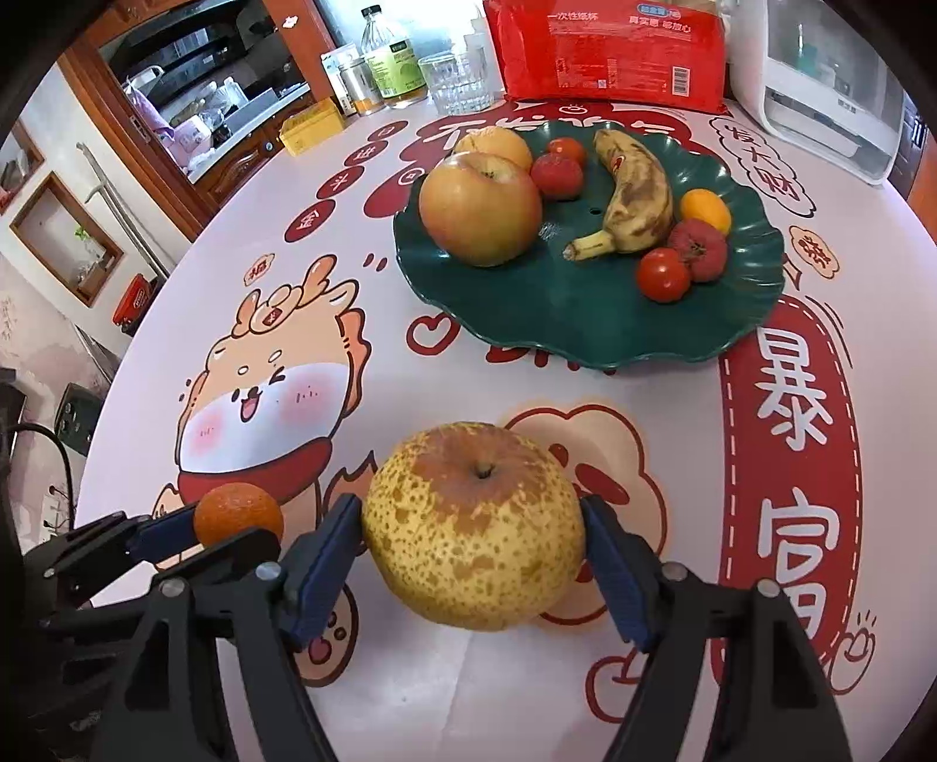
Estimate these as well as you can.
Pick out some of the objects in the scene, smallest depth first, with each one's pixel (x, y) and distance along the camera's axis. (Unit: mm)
apple: [471, 526], 82 mm
apple: [701, 246], 135 mm
red cherry tomato: [662, 275], 142 mm
brown spotted banana: [639, 214], 149 mm
apple: [482, 209], 150 mm
dark green plate: [593, 313], 160 mm
apple: [503, 142], 179 mm
red cherry tomato: [568, 147], 201 mm
yellow box: [304, 130], 394 mm

